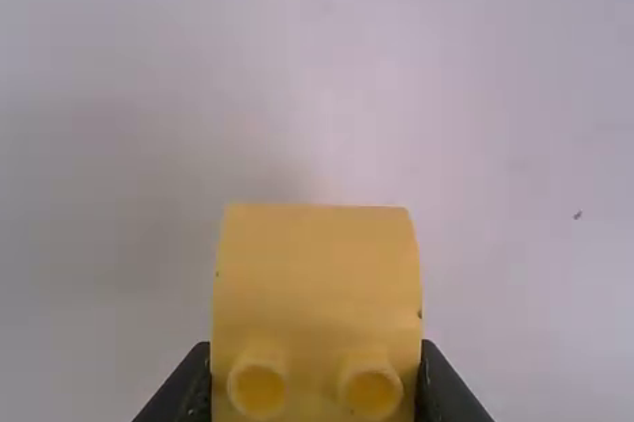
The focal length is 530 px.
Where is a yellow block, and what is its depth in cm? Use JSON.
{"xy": [318, 338], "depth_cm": 8.5}
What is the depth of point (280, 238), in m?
0.095
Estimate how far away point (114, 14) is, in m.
0.134
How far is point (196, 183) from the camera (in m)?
0.140
